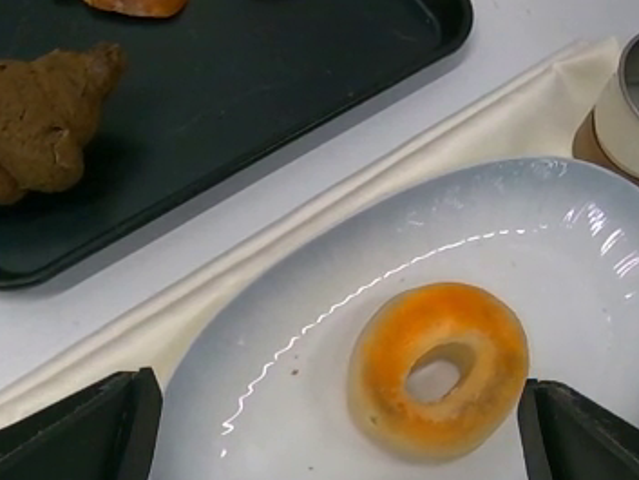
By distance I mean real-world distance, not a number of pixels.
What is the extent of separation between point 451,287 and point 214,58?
0.208 meters

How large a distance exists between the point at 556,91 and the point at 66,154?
29.4 cm

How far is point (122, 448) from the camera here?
0.447ft

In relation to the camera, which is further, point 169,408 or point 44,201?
point 44,201

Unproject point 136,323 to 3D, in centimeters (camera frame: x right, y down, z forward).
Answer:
(-9.4, 4.4, 37.2)

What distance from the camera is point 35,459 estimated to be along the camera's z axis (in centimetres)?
10.0

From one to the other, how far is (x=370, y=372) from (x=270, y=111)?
180 mm

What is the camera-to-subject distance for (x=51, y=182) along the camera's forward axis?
36.6 cm

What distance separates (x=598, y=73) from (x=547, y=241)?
127 mm

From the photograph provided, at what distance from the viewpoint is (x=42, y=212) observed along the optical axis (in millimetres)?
398

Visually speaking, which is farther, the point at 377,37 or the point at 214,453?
the point at 377,37

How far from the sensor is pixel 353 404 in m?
0.361

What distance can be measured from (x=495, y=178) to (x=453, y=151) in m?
0.037

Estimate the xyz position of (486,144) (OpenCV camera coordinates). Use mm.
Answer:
(101, -58, 433)

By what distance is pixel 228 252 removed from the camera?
398 mm

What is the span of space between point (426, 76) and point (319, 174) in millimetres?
101

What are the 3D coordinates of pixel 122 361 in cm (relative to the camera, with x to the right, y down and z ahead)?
(-9.9, 6.1, 36.1)

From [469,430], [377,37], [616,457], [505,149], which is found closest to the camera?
[616,457]

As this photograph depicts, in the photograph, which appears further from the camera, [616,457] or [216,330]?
[216,330]

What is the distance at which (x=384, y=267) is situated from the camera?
392mm

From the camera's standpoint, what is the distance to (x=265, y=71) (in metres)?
0.450

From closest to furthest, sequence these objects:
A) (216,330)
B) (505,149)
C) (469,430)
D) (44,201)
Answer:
(469,430) → (216,330) → (44,201) → (505,149)

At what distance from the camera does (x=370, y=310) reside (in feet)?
1.258
